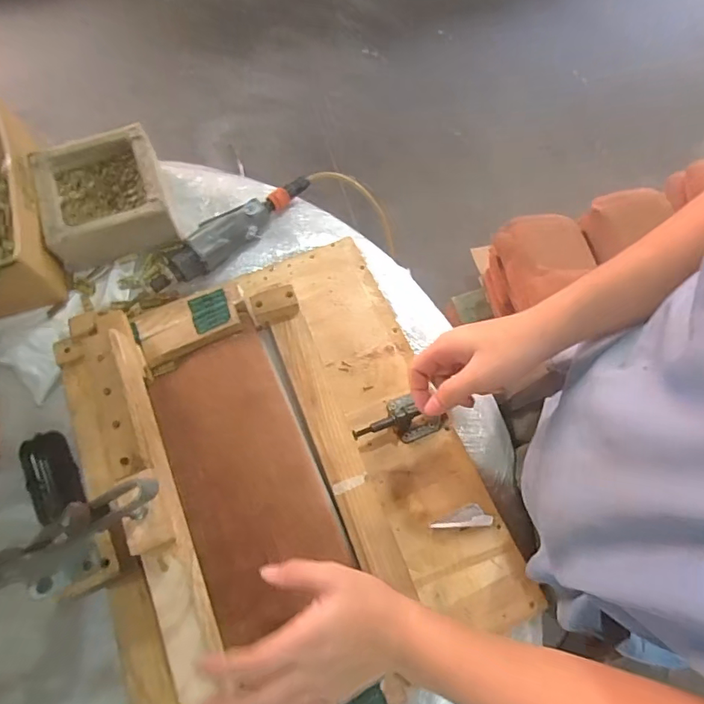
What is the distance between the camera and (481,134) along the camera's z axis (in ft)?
6.26

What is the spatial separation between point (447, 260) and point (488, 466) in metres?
1.04

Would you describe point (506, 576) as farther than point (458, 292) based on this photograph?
No

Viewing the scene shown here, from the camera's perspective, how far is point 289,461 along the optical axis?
531mm

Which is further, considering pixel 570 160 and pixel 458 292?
pixel 570 160

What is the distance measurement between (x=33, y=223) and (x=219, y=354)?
0.31 m

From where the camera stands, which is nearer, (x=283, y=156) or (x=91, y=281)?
(x=91, y=281)

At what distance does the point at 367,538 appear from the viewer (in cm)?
51.4

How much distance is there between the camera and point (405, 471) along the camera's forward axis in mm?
587

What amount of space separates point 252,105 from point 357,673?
2.10 meters

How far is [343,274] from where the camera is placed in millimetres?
689

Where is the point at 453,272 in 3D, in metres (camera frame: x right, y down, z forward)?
(0.328, -0.256, 1.553)

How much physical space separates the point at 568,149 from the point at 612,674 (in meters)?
1.96

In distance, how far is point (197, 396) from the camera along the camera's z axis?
56.0 centimetres

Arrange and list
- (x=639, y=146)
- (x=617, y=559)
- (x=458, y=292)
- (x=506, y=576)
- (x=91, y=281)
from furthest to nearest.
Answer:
(x=639, y=146) > (x=458, y=292) > (x=91, y=281) > (x=506, y=576) > (x=617, y=559)

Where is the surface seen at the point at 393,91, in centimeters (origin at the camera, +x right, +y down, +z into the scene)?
(16.5, -102.5, 189.0)

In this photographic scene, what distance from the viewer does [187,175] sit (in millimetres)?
788

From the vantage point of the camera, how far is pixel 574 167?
1.86 metres

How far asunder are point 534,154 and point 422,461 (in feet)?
5.59

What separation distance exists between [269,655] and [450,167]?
1938 millimetres

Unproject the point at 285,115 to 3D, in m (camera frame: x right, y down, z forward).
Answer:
(-0.278, -0.987, 2.006)

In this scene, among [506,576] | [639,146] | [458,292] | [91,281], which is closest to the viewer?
[506,576]

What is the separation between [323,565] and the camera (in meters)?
0.42
